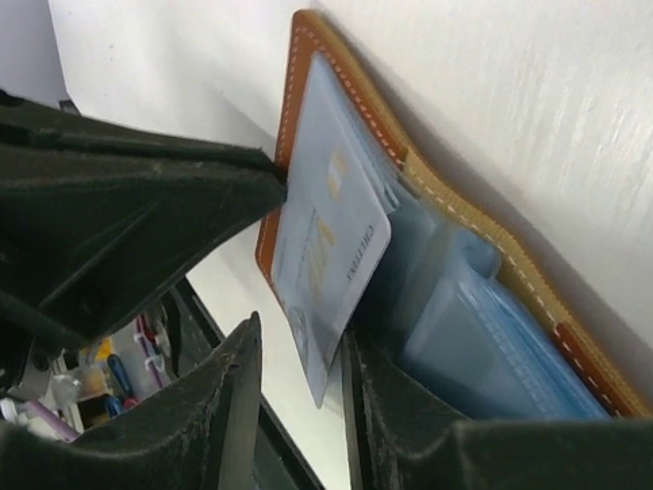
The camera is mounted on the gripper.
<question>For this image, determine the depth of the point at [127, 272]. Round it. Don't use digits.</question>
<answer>Seven inches.</answer>
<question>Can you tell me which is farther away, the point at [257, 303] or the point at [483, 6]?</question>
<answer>The point at [257, 303].</answer>
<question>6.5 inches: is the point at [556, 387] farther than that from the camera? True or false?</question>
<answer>False.</answer>
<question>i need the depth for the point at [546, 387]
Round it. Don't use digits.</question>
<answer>Three inches.</answer>
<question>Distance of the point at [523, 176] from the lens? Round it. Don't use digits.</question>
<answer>Four inches.</answer>
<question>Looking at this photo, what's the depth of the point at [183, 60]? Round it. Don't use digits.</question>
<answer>Nine inches.</answer>
